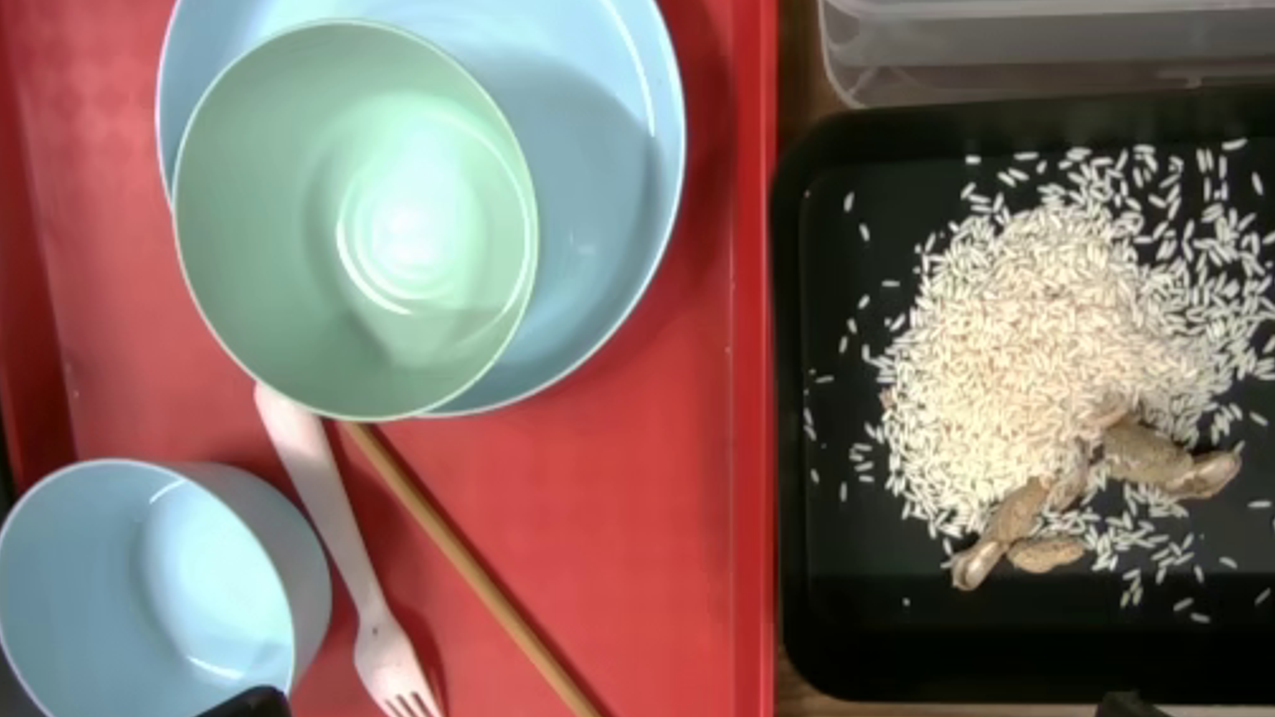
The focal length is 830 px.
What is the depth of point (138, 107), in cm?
30.2
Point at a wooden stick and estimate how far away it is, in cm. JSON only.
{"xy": [411, 497], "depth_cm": 31.6}
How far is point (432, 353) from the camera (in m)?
0.302
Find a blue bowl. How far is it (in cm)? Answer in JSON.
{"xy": [158, 558], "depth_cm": 33.8}
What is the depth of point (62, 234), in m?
0.316
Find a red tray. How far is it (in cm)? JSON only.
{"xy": [604, 485], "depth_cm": 31.0}
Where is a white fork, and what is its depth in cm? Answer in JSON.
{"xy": [384, 654], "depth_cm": 33.0}
